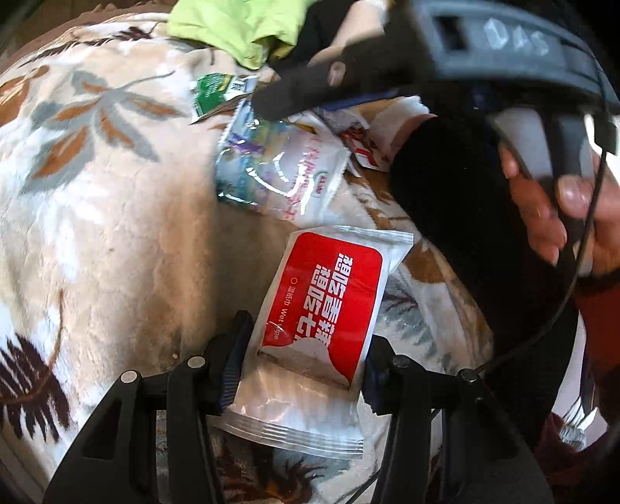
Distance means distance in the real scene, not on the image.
spatial distance point x=164, y=151 to point x=259, y=145	0.064 m.
the red wet wipe packet depth value	0.088 m.
depth at point x=186, y=151	0.135 m.
